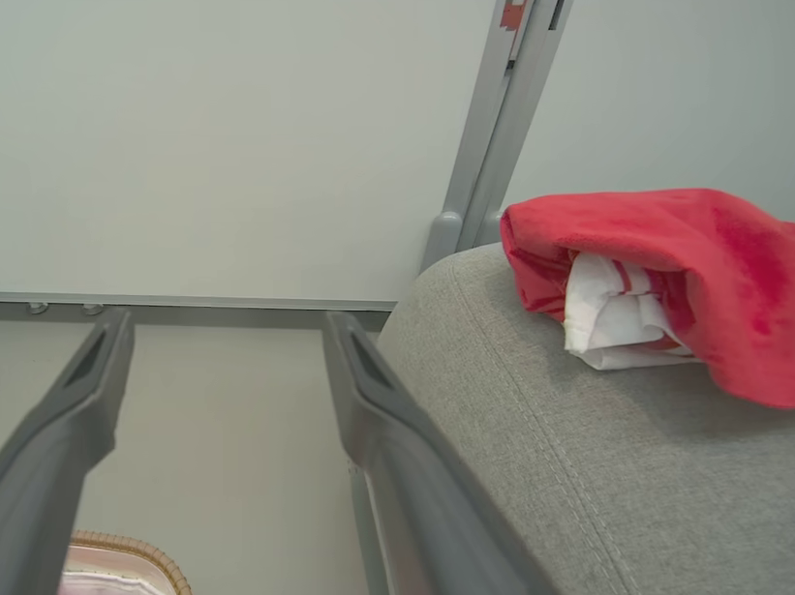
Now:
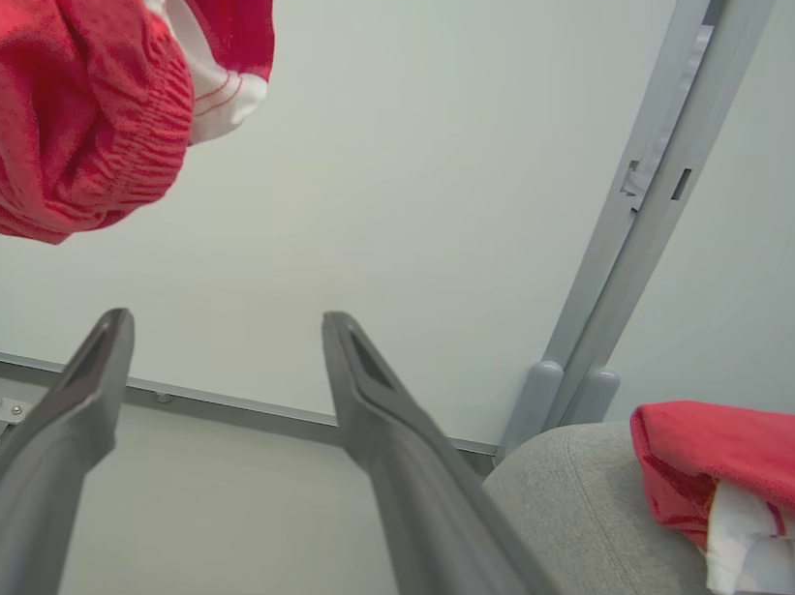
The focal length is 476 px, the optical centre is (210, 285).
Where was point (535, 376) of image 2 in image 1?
[438, 229]
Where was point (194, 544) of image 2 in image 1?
[135, 435]
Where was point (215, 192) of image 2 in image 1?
[100, 77]
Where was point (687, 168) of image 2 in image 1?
out of view
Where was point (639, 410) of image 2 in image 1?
[506, 212]
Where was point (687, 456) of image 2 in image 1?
[543, 235]
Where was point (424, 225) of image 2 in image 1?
[317, 88]
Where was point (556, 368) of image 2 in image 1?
[455, 217]
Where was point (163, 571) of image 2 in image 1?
[107, 463]
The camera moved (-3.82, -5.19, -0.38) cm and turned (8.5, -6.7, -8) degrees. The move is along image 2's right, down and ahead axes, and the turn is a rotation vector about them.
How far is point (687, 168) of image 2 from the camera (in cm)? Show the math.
In image 1: out of view, so can't triangulate
Depth ≈ 45.8 cm
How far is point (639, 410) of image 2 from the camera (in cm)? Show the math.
In image 1: (506, 212)
Lens distortion: too large to triangulate
Depth ≈ 28.3 cm
